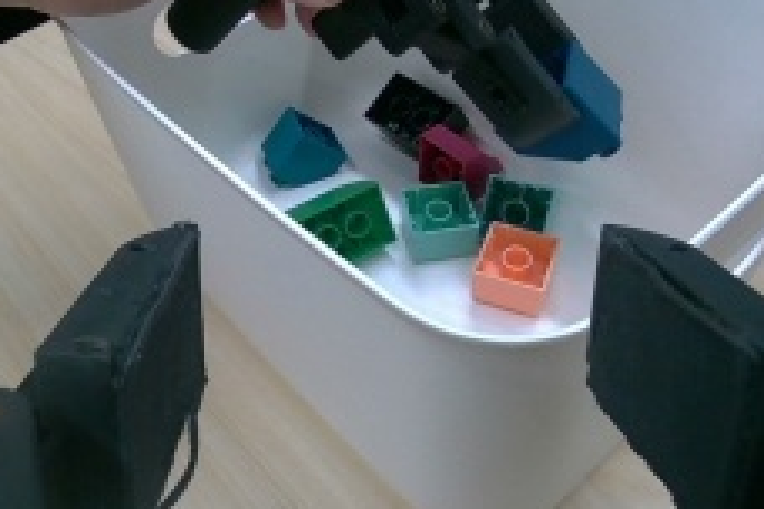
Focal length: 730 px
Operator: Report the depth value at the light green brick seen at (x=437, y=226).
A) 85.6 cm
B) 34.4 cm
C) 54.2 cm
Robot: B
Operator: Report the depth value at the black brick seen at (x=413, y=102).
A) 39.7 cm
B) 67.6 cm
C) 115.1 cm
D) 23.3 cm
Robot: A
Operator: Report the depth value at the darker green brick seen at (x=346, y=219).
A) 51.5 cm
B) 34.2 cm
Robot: B
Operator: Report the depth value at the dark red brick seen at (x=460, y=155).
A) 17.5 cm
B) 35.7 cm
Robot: B
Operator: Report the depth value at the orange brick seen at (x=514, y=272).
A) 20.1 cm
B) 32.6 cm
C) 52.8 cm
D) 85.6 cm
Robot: B
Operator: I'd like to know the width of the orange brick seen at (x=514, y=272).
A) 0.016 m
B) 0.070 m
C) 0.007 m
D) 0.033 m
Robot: D
